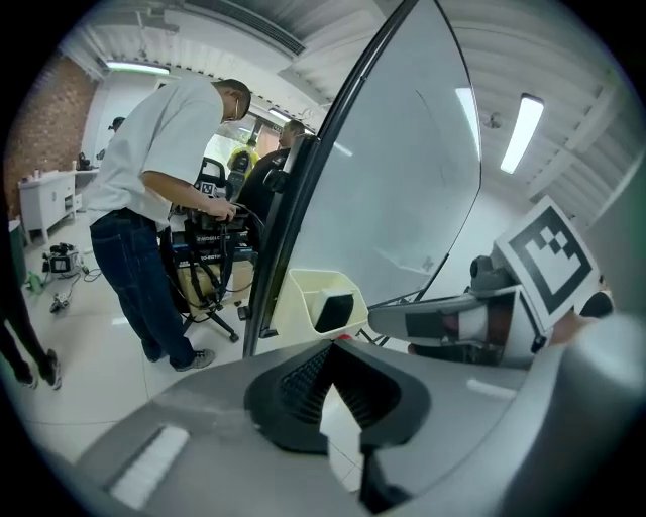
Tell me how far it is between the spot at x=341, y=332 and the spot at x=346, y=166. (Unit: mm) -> About 244 mm apart.
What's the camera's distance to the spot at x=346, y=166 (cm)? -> About 19.4 cm from the camera.
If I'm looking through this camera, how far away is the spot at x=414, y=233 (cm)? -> It's 43.6 cm away.
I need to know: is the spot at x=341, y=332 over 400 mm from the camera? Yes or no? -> no
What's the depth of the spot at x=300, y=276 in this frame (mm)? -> Looks like 252 mm.
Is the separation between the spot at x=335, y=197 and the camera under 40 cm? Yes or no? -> yes
